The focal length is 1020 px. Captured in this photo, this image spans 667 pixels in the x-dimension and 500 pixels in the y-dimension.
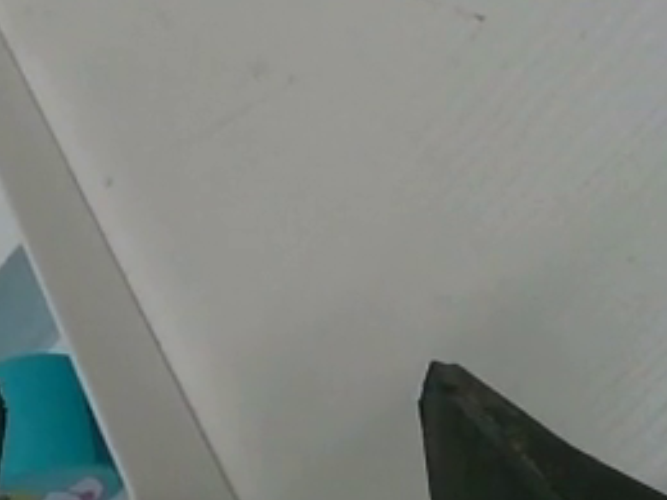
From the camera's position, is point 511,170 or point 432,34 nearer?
point 511,170

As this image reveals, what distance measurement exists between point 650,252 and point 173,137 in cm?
14.4

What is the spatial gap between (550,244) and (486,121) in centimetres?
3.5

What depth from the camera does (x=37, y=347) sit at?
29.5 centimetres

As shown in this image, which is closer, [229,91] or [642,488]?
[642,488]

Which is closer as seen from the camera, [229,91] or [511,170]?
[511,170]

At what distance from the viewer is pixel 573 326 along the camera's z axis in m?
0.208

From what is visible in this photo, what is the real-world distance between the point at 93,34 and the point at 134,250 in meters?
0.086

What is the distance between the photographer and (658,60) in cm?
21.5

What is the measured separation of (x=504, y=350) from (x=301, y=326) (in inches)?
2.11

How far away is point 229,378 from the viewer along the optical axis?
0.254 metres

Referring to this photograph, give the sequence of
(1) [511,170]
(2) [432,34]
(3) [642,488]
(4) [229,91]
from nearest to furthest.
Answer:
(3) [642,488], (1) [511,170], (2) [432,34], (4) [229,91]

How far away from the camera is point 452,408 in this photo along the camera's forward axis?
129 mm

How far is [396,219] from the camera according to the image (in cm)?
24.0

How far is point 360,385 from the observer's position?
0.760ft

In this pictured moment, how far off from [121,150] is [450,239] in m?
0.121

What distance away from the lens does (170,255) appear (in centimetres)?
28.0

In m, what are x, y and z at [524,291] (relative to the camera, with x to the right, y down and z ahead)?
(0.039, 0.009, 0.216)

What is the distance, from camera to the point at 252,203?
0.876 ft

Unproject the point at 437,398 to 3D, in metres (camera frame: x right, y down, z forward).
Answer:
(0.014, 0.021, 0.142)

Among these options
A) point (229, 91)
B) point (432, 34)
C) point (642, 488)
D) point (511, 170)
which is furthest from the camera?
point (229, 91)

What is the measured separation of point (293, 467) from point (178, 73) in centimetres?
12.7

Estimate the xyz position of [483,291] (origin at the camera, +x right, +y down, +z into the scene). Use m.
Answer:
(0.032, 0.009, 0.222)
